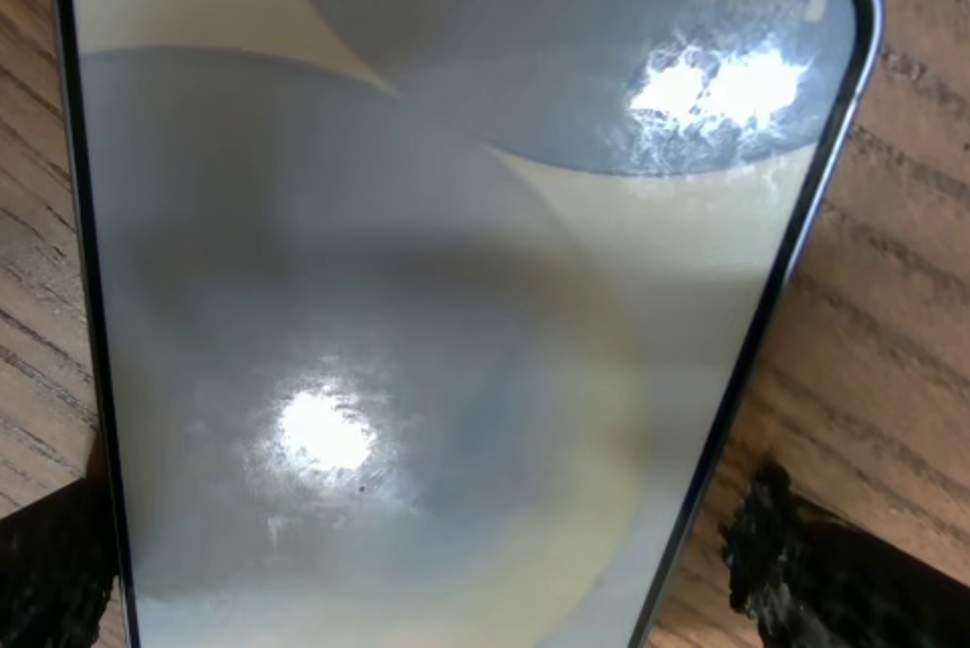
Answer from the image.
In image space from the wrist cam, does the gripper go up or down toward the phone at pixel (456,140)?
Answer:
Up
